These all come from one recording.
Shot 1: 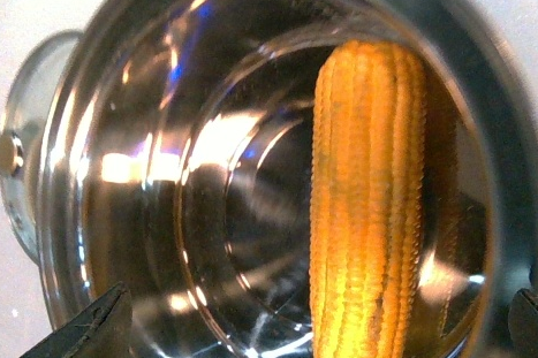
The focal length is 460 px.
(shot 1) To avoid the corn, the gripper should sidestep left.
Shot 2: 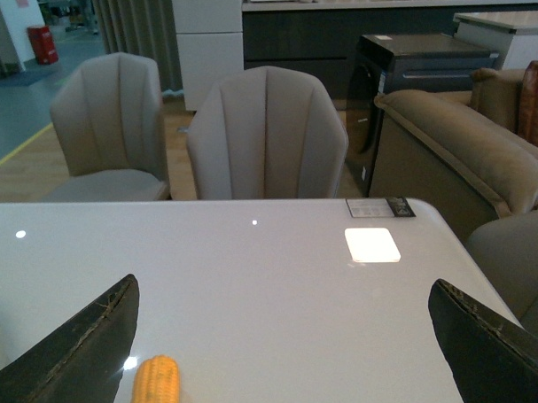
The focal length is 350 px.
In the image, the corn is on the left.
